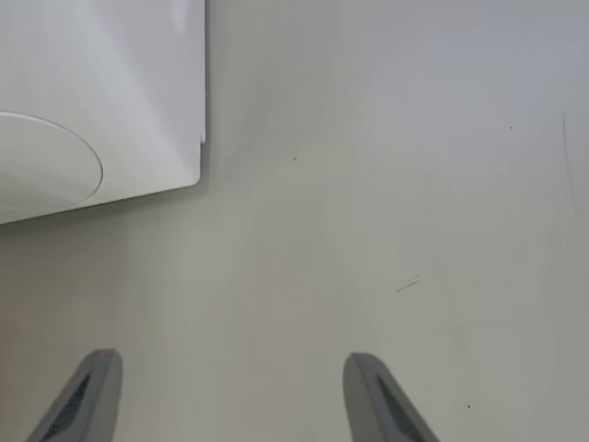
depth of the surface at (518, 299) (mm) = 320
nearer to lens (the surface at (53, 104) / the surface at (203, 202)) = surface at (53, 104)
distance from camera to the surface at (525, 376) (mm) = 301
